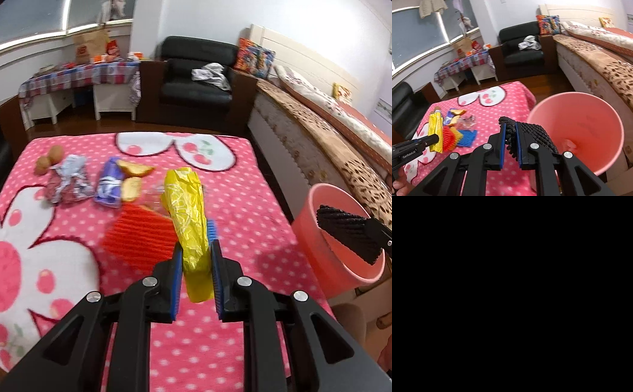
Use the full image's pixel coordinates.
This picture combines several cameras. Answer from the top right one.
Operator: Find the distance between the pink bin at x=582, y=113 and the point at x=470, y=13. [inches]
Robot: ~96 inches.
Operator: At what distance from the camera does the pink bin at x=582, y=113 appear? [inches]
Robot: ~11 inches.
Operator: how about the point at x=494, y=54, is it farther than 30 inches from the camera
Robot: Yes.
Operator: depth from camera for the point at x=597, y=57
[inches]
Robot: ~18 inches.
